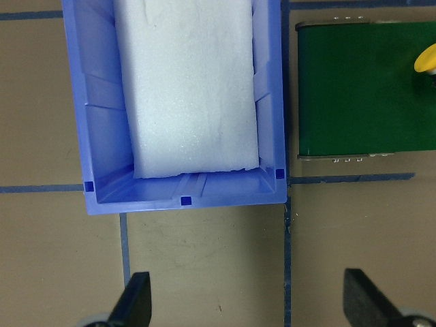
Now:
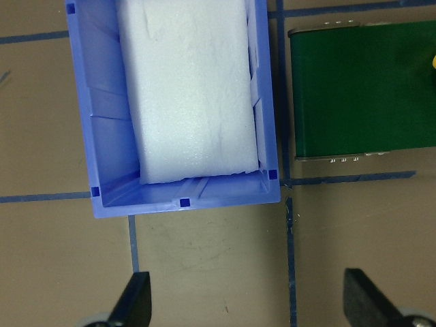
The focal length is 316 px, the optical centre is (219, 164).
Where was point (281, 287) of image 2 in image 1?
[275, 286]
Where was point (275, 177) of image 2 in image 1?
[282, 176]
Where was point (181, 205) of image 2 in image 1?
[182, 203]
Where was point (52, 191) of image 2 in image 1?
[38, 183]
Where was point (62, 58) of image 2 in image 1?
[51, 40]
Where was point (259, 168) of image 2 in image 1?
[259, 165]
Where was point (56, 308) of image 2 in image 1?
[40, 307]
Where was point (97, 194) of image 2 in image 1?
[91, 189]
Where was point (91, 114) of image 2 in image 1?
[86, 102]
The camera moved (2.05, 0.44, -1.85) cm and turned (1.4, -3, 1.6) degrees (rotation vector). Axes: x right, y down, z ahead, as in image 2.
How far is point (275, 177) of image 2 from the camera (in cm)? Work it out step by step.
In image 1: (282, 176)
Lens distortion: small
With the camera's turn undone = (282, 176) rotated by (-1.4, 3, -1.6) degrees = (300, 182)
Parallax in x = 300 - 275 = 25 px
Pixels from centre = 300 - 219 = 81 px
Depth = (focal length * move right - pixels from centre * move ahead) / parallax = (316 * 2.05 - 81 * (-1.85)) / 25 = (647.8 - (-149.85)) / 25 = 797.65 / 25 = 31.9 cm
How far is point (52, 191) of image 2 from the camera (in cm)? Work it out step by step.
In image 1: (38, 183)
Lens distortion: small
With the camera's turn undone = (38, 183) rotated by (-1.4, 3, -1.6) degrees = (60, 195)
Parallax in x = 60 - 52 = 8 px, too small to triangulate
Estimated depth: about 48.7 cm
